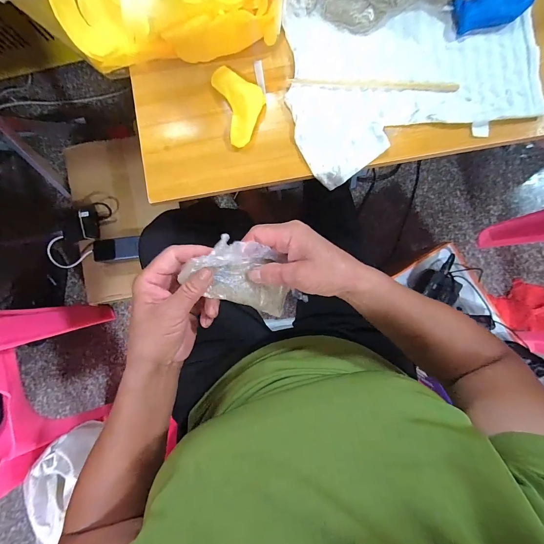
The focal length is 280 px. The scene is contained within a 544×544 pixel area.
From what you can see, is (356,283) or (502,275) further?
(502,275)

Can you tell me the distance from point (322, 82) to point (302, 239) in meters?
0.26

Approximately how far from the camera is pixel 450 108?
0.37 m

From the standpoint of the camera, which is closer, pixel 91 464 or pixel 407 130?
pixel 91 464

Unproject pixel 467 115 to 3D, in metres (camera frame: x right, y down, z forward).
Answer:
(0.257, -0.205, 0.371)

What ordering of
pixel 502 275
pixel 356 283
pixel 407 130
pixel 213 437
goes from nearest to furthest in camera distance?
1. pixel 213 437
2. pixel 356 283
3. pixel 407 130
4. pixel 502 275

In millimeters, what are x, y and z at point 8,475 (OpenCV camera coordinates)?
(-563, 434, 602)

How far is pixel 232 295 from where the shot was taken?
28.4cm

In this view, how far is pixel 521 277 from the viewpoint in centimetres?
83.4

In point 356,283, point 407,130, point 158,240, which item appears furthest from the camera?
point 158,240

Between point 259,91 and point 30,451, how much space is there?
2.860ft

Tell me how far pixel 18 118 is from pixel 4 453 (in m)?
0.97

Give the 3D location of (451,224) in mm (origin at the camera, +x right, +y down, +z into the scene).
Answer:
(546, -143, 856)

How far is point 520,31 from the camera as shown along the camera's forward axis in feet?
1.21

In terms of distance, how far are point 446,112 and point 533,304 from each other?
2.525ft

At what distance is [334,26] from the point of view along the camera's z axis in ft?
1.26

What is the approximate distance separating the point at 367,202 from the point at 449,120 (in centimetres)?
50.6

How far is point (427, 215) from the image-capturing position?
0.86 metres

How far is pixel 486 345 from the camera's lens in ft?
0.97

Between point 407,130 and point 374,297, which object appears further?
point 407,130

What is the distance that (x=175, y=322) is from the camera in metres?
0.24

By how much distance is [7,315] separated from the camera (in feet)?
2.14

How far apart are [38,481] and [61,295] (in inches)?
20.60
